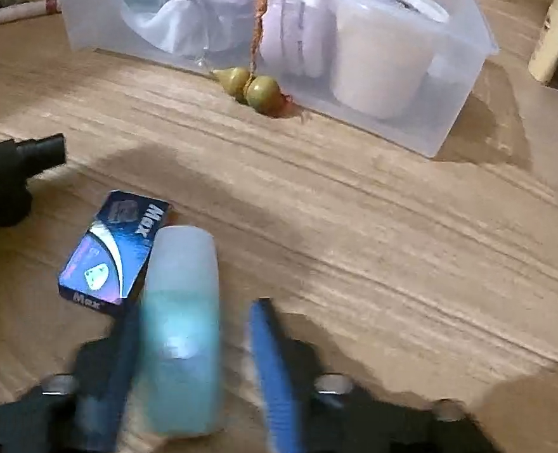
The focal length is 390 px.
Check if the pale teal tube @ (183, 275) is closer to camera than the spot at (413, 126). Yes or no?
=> Yes.
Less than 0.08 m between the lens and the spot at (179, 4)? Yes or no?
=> No.
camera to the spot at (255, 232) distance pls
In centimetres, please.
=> It's roughly 15.4 cm from the lens.
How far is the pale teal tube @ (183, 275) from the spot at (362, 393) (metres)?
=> Around 0.065 m, point to point.
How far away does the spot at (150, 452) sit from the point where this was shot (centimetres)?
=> I'd estimate 9.7 cm.
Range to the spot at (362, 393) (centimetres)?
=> Estimated at 8.0 cm.
